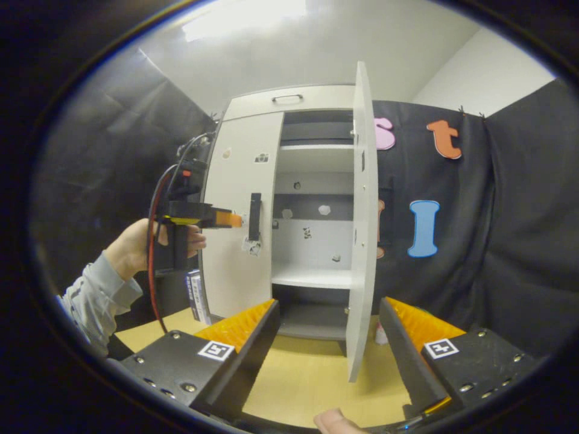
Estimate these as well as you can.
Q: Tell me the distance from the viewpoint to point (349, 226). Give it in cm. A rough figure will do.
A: 76
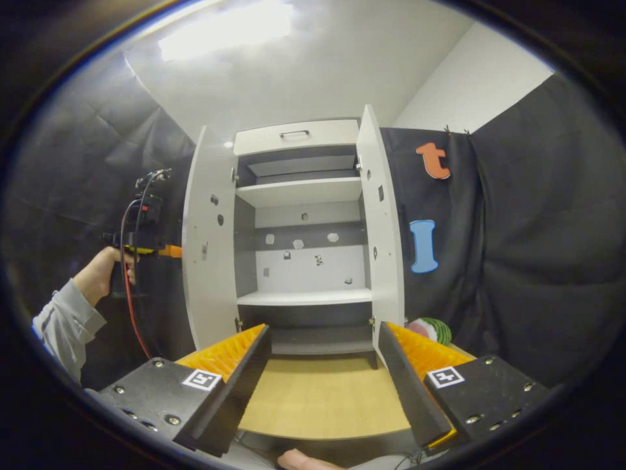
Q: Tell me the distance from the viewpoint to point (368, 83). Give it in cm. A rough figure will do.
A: 149
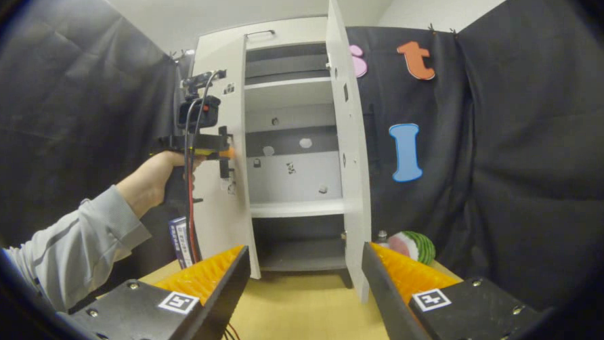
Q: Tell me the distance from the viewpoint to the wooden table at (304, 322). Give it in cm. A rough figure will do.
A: 45
